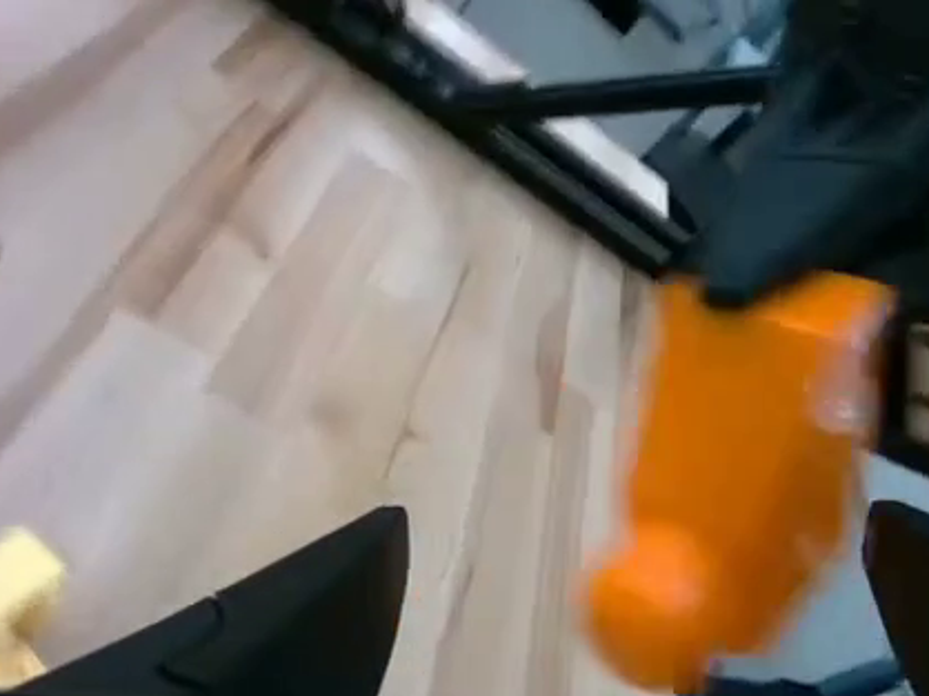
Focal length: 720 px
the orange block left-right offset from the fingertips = right: 1.6cm
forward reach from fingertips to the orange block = 0.9cm
